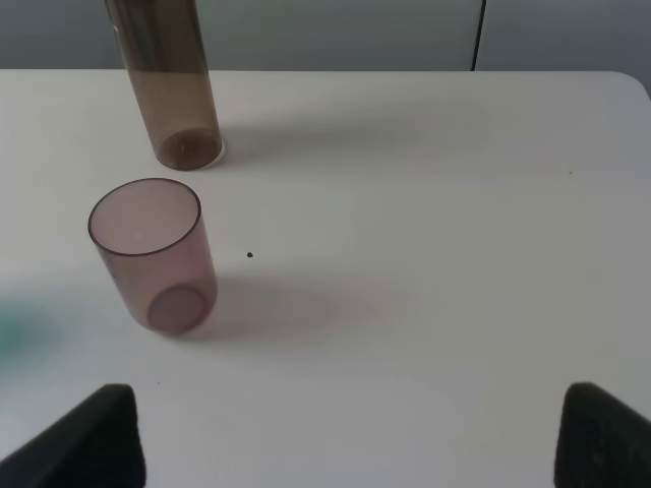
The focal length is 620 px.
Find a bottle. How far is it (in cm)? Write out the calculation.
Position in the image: (157, 31)
Endpoints: (133, 88), (208, 73)
Size in pixels = √((208 - 133)² + (88 - 73)²) = 76 px
True size ≈ 6.2 cm
Distance = focal length · true size / size in pixels = 620 · 6.2 / 76 = 50.6 cm
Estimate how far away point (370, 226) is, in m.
0.508
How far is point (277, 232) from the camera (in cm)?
50.5
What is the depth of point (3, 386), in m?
0.409
